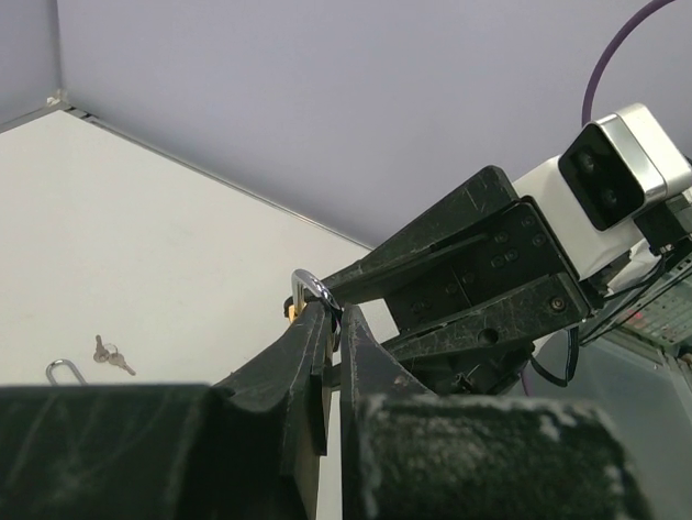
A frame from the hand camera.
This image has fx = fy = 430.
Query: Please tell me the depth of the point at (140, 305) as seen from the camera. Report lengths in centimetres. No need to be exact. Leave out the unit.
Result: 51
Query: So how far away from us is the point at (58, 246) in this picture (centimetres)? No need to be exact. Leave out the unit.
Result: 53
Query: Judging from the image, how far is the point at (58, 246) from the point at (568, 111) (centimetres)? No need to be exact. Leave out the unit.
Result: 69
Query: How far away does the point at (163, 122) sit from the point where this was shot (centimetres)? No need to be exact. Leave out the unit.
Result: 77
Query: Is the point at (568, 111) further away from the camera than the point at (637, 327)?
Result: No
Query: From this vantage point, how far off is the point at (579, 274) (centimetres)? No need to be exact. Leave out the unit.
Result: 20
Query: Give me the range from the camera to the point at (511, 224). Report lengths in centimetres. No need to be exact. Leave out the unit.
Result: 21
